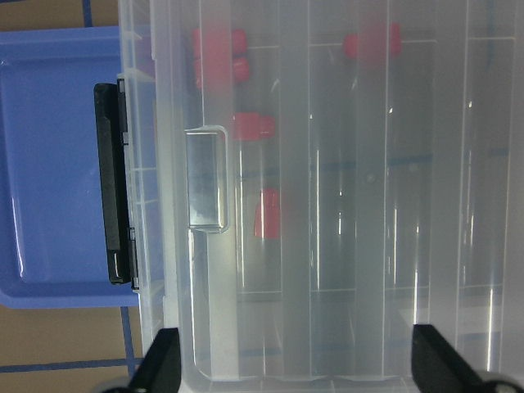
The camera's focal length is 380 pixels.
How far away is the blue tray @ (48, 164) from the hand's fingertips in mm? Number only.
436
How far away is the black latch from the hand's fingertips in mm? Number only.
228
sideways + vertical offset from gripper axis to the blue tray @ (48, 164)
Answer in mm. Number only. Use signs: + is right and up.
[-285, 64]
